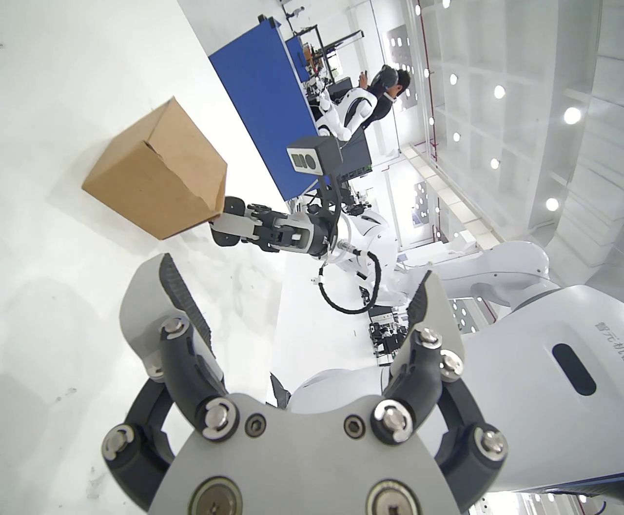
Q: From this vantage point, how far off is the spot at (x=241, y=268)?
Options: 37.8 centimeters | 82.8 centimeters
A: 37.8 centimeters
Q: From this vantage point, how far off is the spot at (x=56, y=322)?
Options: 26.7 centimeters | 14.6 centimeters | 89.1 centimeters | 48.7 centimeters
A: 14.6 centimeters
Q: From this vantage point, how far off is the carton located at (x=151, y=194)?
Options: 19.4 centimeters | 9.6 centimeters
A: 19.4 centimeters
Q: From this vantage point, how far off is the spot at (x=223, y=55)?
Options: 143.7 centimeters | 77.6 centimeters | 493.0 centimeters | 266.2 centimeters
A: 77.6 centimeters
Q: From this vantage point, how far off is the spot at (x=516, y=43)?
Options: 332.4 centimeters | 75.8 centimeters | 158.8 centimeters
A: 332.4 centimeters
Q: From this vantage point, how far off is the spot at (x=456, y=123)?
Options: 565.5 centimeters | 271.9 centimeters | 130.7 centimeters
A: 565.5 centimeters
